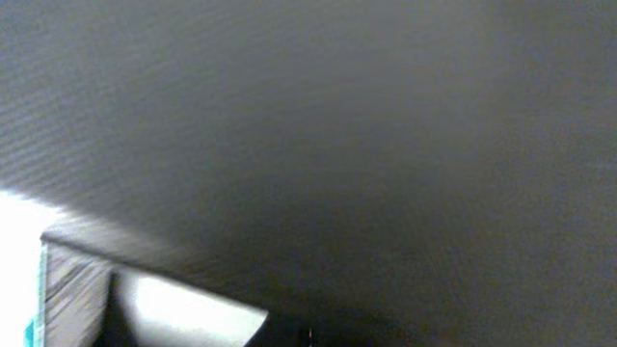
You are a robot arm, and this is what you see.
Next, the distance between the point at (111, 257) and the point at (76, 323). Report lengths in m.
0.095 m
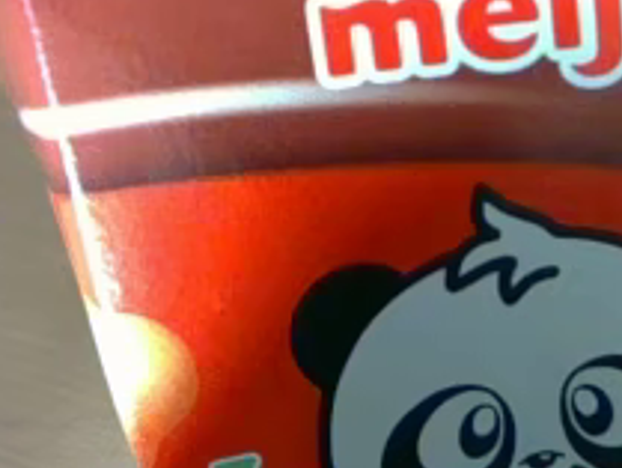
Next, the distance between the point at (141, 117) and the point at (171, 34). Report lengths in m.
0.006 m
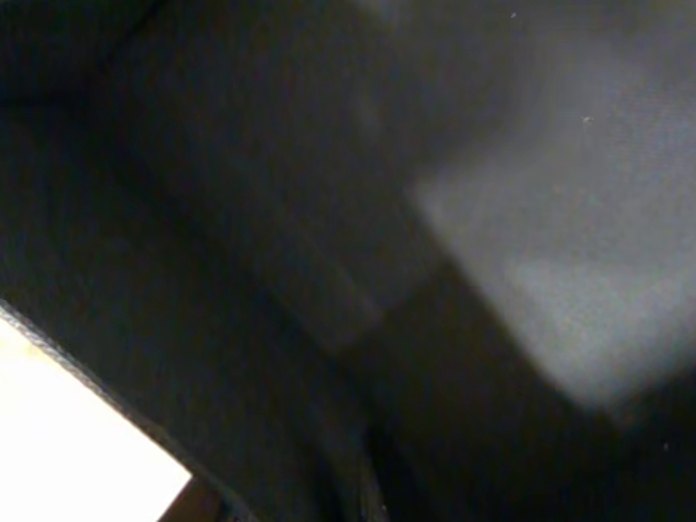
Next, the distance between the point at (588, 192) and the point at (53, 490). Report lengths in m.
0.225 m
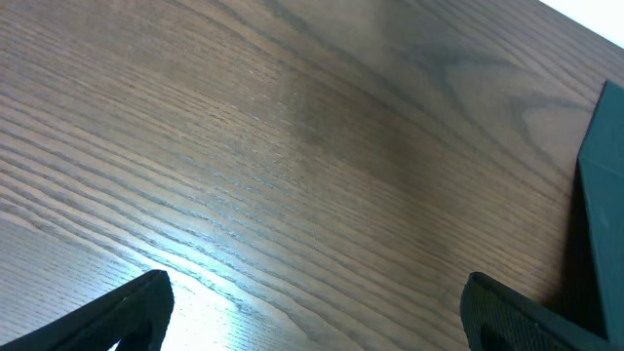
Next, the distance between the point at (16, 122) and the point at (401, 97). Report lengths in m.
0.297 m
